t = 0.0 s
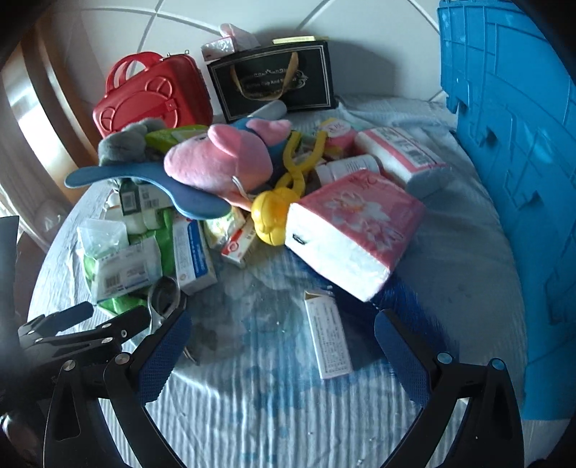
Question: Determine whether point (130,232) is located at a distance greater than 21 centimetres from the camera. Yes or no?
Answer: yes

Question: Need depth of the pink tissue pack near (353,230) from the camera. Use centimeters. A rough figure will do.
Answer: Seen from the camera, the pink tissue pack near (353,230) lies at a depth of 15 centimetres.

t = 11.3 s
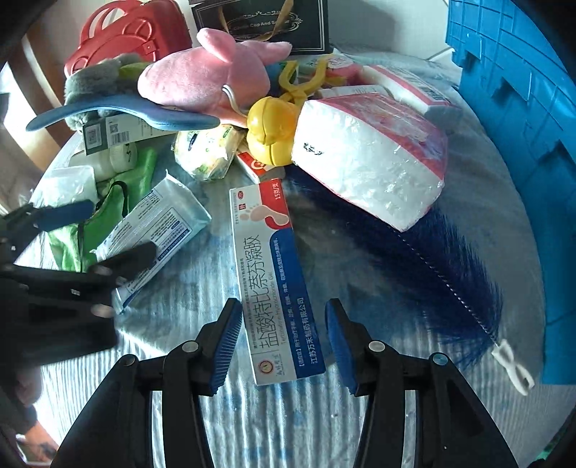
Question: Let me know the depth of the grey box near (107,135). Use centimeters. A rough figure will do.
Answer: Relative to the camera, the grey box near (107,135) sits at a depth of 16 centimetres.

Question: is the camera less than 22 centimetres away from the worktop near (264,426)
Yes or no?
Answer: yes

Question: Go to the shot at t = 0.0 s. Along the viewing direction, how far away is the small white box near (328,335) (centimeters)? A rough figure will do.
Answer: Relative to the camera, the small white box near (328,335) sits at a depth of 17 centimetres.

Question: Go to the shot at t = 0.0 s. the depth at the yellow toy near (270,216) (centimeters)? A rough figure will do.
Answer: Measured from the camera, the yellow toy near (270,216) is 19 centimetres away.

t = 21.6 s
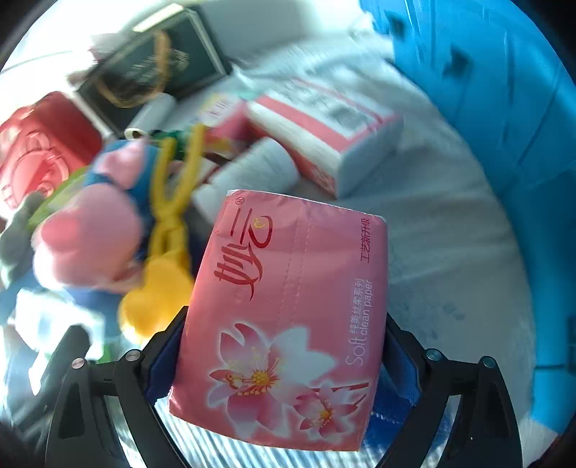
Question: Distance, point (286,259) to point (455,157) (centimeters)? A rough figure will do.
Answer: The distance of point (286,259) from point (455,157) is about 21 centimetres.

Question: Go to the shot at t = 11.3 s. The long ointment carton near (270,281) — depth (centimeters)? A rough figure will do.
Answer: The long ointment carton near (270,281) has a depth from the camera of 12 centimetres.

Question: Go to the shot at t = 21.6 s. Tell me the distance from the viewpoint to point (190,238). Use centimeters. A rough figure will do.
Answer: The distance from the camera to point (190,238) is 17 centimetres.

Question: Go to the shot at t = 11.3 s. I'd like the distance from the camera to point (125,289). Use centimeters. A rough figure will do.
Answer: From where the picture was taken, point (125,289) is about 14 centimetres away.

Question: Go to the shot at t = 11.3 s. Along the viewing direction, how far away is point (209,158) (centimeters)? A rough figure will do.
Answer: Point (209,158) is at a depth of 18 centimetres.

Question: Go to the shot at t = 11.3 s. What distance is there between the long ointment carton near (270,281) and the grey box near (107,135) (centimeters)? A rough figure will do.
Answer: Between the long ointment carton near (270,281) and the grey box near (107,135), the distance is 23 centimetres.

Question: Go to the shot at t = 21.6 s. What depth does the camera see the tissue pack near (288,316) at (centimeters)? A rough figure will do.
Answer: The tissue pack near (288,316) sits 9 centimetres from the camera.

